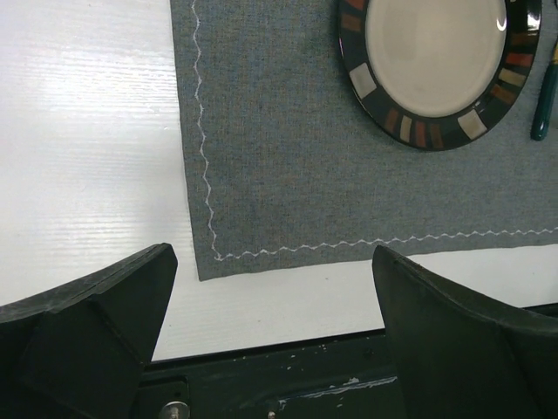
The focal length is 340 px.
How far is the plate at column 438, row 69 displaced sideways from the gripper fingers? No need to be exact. 16cm to the right, roughly.
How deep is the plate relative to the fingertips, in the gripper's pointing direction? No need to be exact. Looks like 25cm.
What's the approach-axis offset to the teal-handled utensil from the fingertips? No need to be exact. 25cm in the pointing direction.
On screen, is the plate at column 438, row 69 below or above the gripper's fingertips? The plate at column 438, row 69 appears above the gripper's fingertips in the photo.
